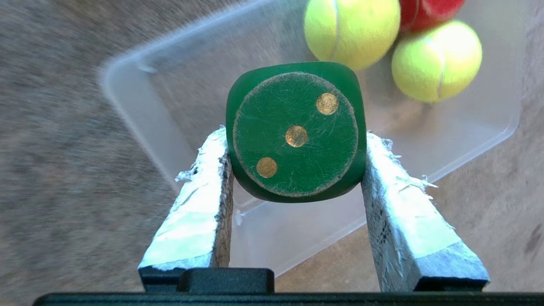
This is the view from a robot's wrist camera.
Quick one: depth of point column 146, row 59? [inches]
It's roughly 8.3 in from the lens.
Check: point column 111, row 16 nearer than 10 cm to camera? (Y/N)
N
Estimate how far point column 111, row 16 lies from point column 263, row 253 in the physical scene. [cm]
Estimated: 27.4 cm.
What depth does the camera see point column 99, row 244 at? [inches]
The depth is 9.9 in.
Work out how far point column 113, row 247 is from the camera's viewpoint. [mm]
Depth: 257 mm.
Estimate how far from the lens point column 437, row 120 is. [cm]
35.9 cm or so.
